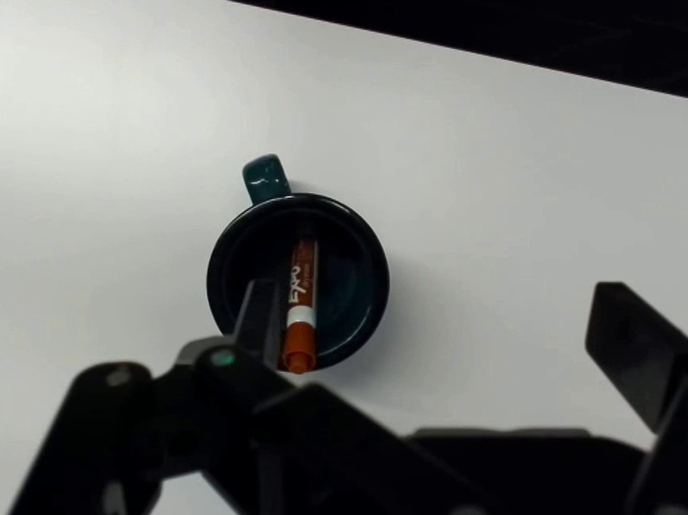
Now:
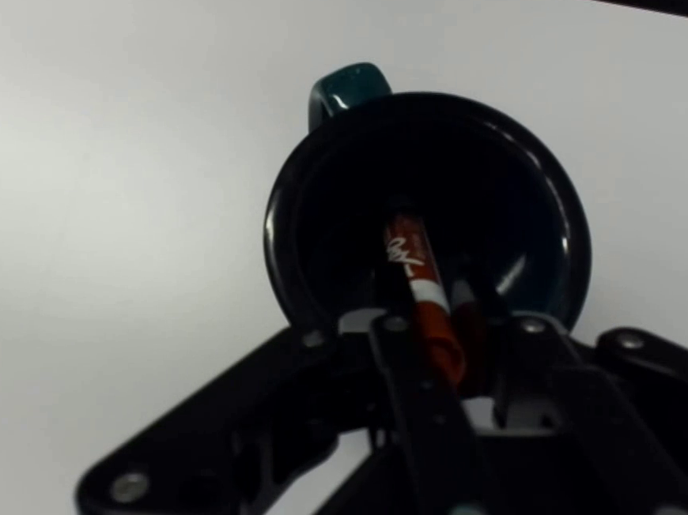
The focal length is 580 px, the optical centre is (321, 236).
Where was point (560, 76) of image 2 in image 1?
[438, 118]
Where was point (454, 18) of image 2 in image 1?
[364, 70]
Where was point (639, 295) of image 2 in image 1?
[467, 280]
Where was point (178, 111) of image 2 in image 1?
[164, 147]
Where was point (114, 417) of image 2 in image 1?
[135, 350]
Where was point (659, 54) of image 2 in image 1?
[515, 100]
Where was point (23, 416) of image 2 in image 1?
[82, 349]
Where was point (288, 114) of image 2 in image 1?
[241, 149]
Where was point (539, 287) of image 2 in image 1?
[363, 309]
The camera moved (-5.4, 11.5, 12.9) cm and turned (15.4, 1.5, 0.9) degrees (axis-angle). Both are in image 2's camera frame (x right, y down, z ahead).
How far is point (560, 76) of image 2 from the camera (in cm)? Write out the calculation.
Same point in image 1: (438, 118)
Lens distortion: small
Corrected for the turn = (438, 118) rotated by (-15.4, -1.5, -0.9) degrees = (420, 274)
Parallax in y = 274 − 76 = 198 px
Pixels from centre = 274 − 236 = 38 px
Depth = (focal length × move down − pixels from centre × move ahead) / parallax = (580 × 11.5 − 38 × 12.9) / 198 = (6670 − 490.2) / 198 = 6179.8 / 198 = 31.2 cm
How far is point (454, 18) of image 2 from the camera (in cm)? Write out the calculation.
Same point in image 1: (364, 70)
Lens distortion: small
Corrected for the turn = (364, 70) rotated by (-15.4, -1.5, -0.9) degrees = (346, 230)
Parallax in y = 230 − 18 = 212 px
Pixels from centre = 230 − 236 = -6 px
Depth = (focal length × move down − pixels from centre × move ahead) / parallax = (580 × 11.5 − (-6) × 12.9) / 212 = (6670 − (-77.4)) / 212 = 6747.4 / 212 = 31.8 cm
